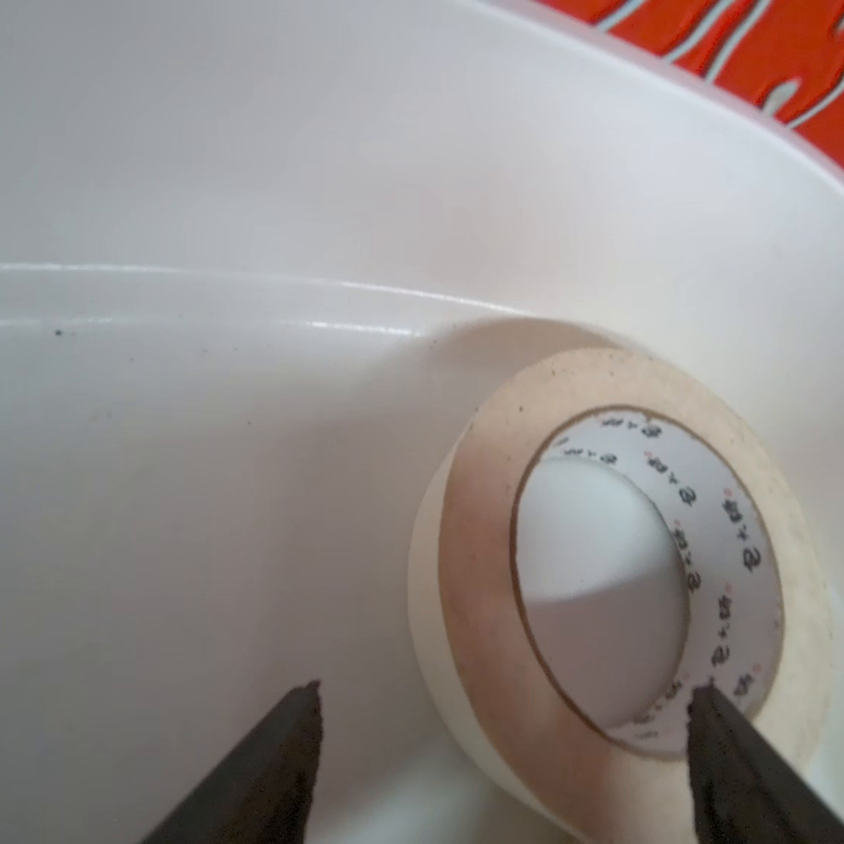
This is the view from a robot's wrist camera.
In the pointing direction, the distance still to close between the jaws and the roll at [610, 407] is 0.065m.
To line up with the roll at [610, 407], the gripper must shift right.
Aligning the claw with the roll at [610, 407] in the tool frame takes 0.032m right and 0.030m up.
